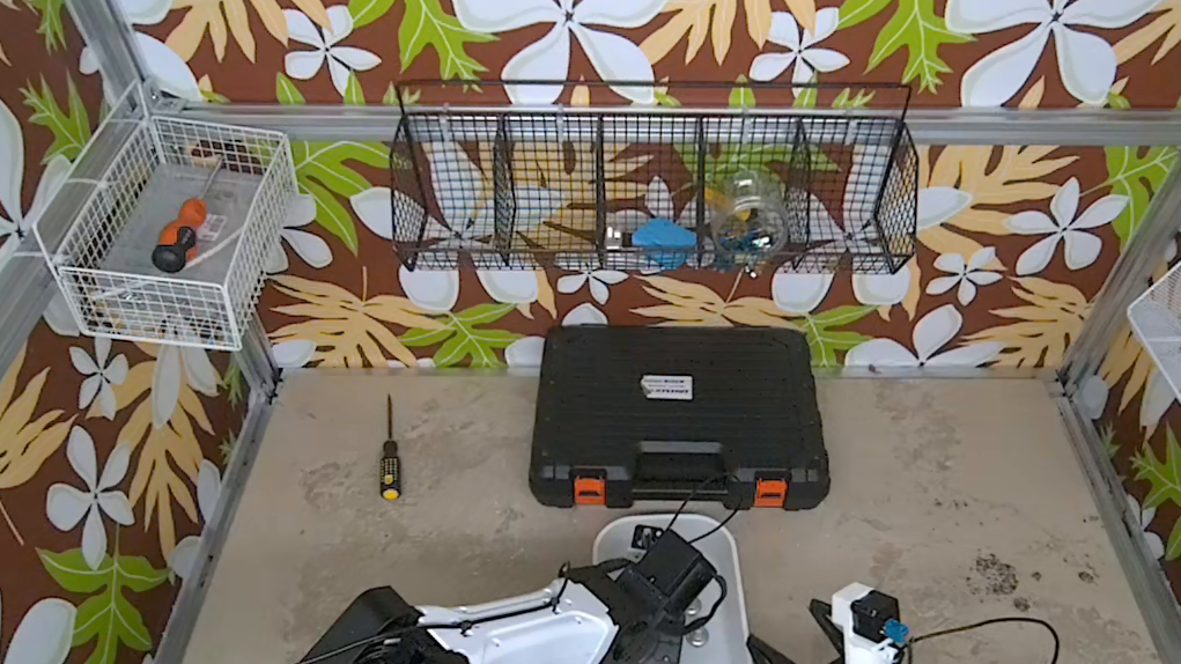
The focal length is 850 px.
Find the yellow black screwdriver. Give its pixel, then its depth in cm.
(390, 457), 111.2 cm
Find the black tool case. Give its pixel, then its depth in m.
(646, 414), 1.104 m
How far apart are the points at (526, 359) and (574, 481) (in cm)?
27.9
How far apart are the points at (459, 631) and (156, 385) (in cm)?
67.1
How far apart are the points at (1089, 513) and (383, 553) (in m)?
0.90
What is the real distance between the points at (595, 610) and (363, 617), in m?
0.20
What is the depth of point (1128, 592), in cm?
101.7
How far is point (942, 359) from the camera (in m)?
1.26
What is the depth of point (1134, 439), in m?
1.14
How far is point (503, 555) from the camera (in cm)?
103.7
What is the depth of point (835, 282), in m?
1.16
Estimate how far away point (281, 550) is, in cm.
105.2
